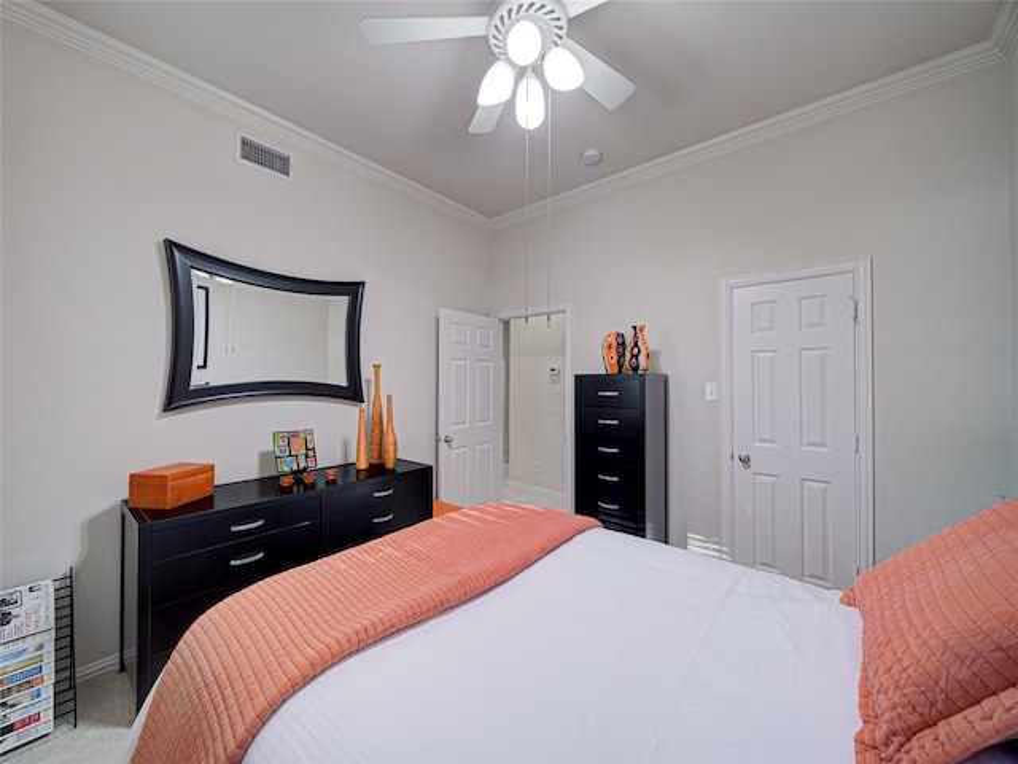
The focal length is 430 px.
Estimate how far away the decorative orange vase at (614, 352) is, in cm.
302.5
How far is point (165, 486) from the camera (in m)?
1.92
